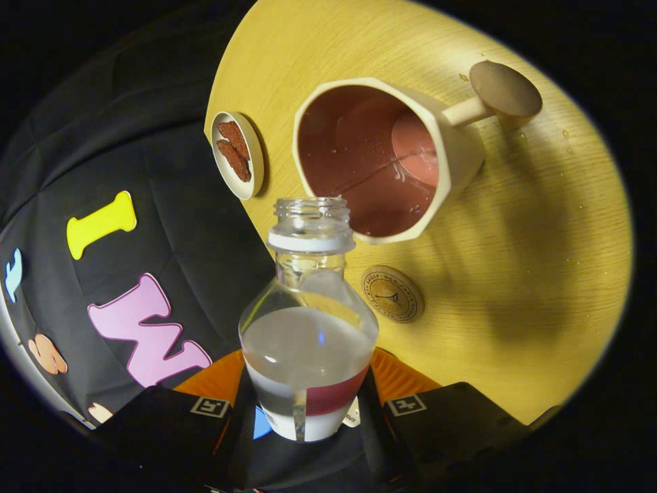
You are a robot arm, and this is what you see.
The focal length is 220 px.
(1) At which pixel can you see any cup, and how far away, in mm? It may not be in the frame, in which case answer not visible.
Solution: 376,161, 157 mm
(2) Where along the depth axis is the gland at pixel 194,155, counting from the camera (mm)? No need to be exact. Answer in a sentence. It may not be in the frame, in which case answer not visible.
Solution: not visible
